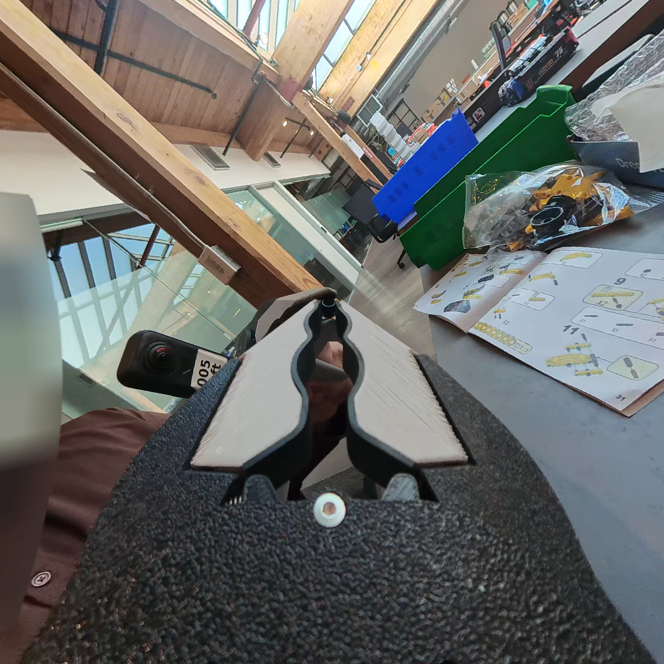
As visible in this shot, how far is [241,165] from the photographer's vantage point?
4.66 m

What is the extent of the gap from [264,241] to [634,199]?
89.9cm

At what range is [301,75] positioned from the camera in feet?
13.69

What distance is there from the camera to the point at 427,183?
749 millimetres

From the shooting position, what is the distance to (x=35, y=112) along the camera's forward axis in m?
0.81

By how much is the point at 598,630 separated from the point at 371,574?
0.03 meters

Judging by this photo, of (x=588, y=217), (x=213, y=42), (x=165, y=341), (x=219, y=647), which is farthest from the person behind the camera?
(x=213, y=42)

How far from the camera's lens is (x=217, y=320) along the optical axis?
390.3 cm

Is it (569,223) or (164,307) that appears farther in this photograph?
(164,307)

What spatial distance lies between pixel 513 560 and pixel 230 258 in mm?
971

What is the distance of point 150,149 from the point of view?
0.84 meters

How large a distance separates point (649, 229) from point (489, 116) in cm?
94.8

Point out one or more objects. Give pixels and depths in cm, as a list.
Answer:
- green bin (437,234): 50.5 cm
- small black pin (328,304): 14.5 cm
- blue bin (427,168): 72.8 cm
- open instruction booklet (538,323): 25.9 cm

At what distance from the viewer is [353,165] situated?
16.059 ft

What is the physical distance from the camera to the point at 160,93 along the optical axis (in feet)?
10.42

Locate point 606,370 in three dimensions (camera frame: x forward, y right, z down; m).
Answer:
(0.192, 0.189, 0.027)

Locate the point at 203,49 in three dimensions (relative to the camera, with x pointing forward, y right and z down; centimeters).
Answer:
(323.5, -148.8, -327.9)

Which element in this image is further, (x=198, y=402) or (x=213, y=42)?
(x=213, y=42)
